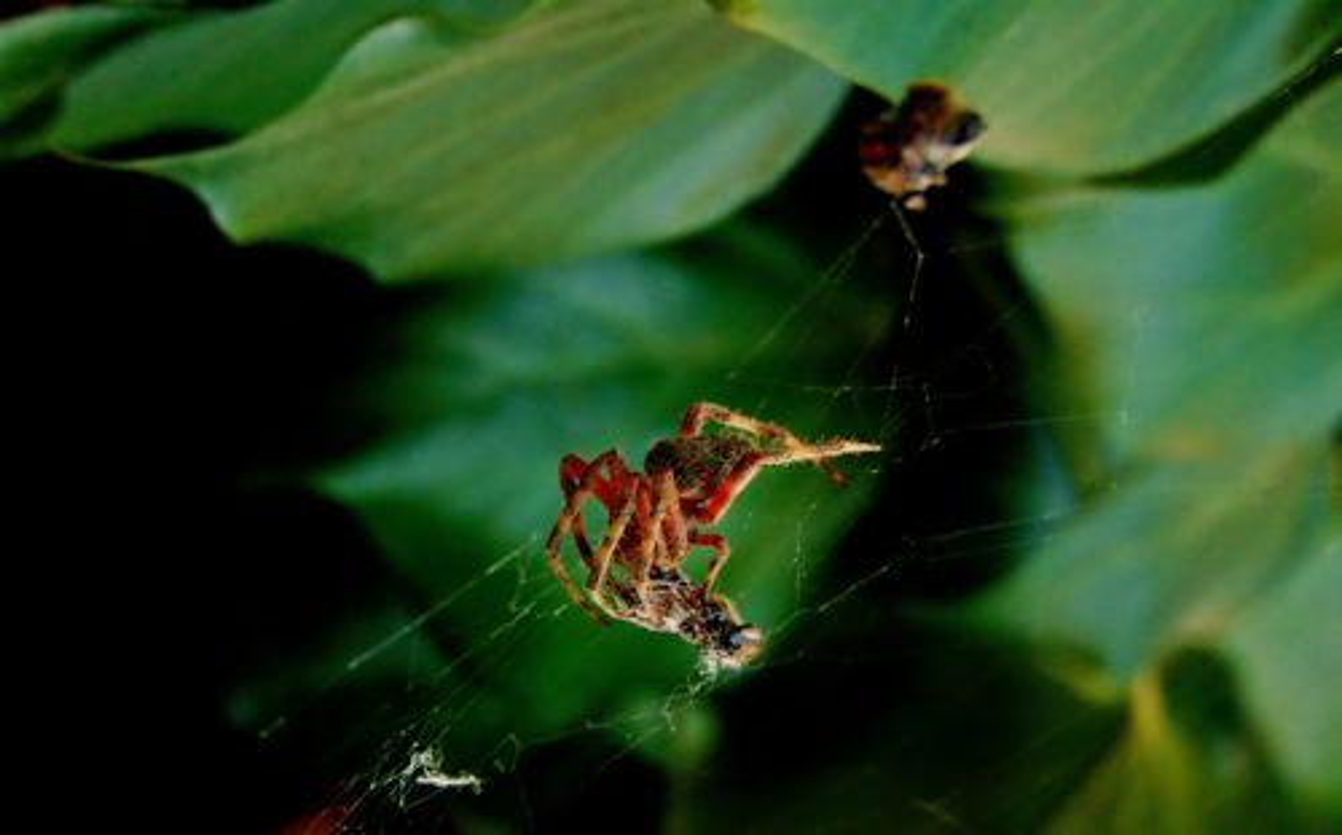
<question>Width of the spider near (675, 524) please. Reply in plain English.</question>
<answer>The estimated width of the spider near (675, 524) is 1.8 cm.</answer>
<question>Estimate depth: the spider near (675, 524). Reply in plain English.</question>
<answer>The estimated depth of the spider near (675, 524) from the camera is 14.5 cm.</answer>
